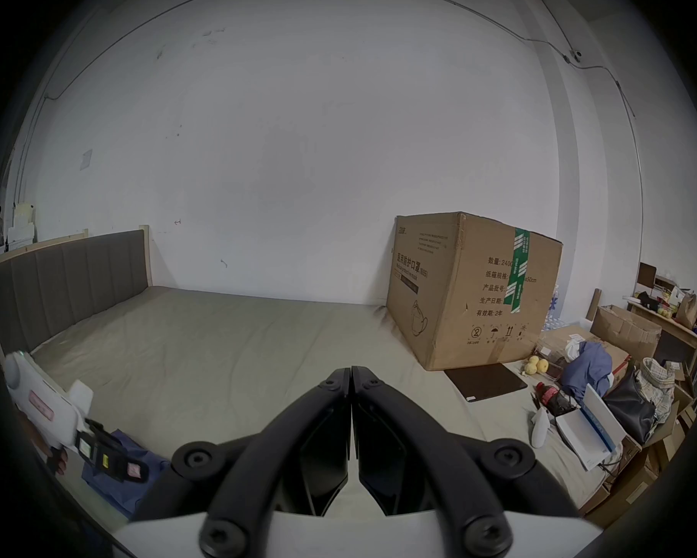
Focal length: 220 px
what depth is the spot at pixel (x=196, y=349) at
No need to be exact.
About 0.57 meters
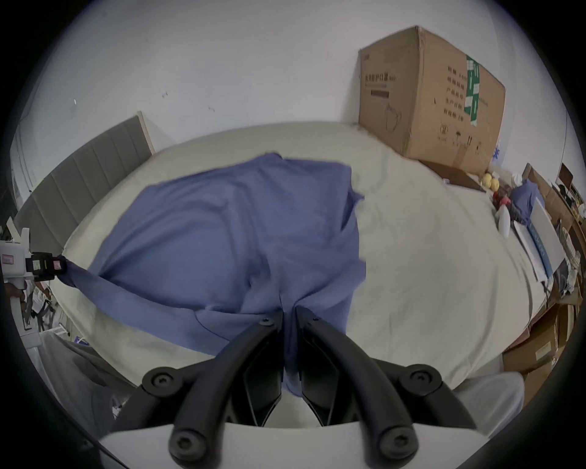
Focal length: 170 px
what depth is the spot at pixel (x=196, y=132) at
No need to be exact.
About 0.95 meters
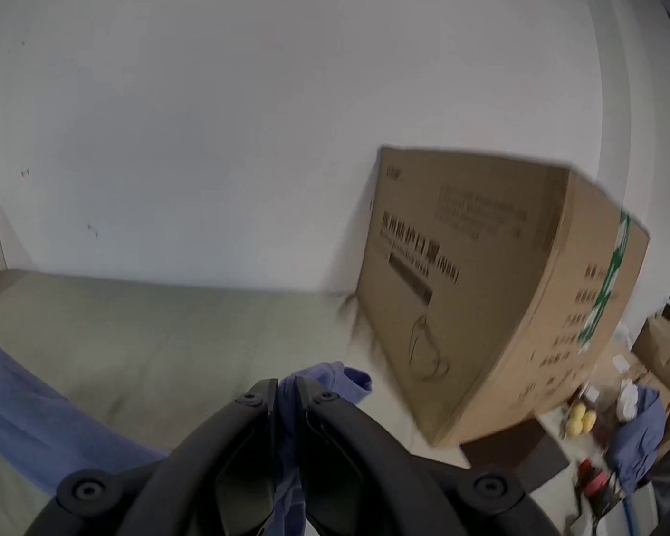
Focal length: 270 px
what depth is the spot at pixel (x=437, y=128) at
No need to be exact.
About 0.78 meters
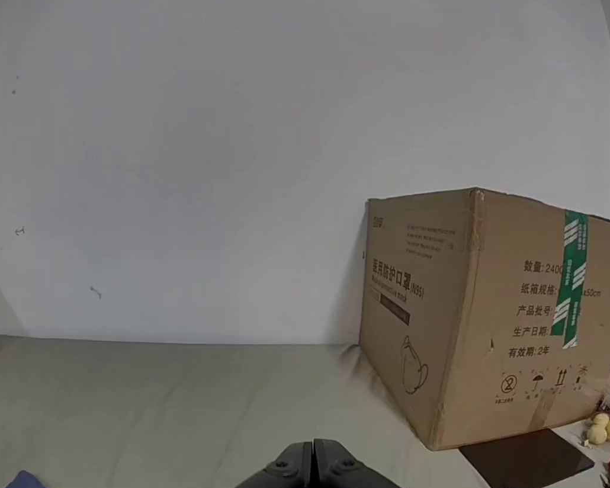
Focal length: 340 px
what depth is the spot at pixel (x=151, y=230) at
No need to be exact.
About 1.02 meters
